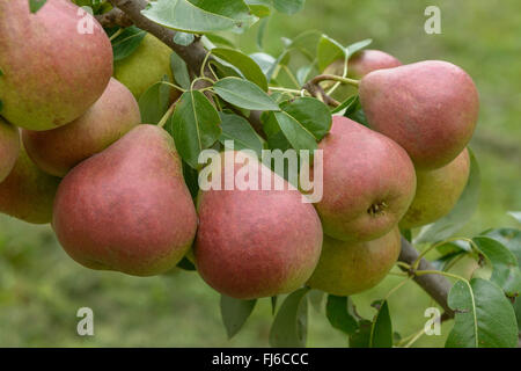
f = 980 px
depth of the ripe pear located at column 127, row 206 427 mm
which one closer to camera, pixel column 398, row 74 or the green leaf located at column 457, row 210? pixel column 398, row 74
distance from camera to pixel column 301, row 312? 577 mm
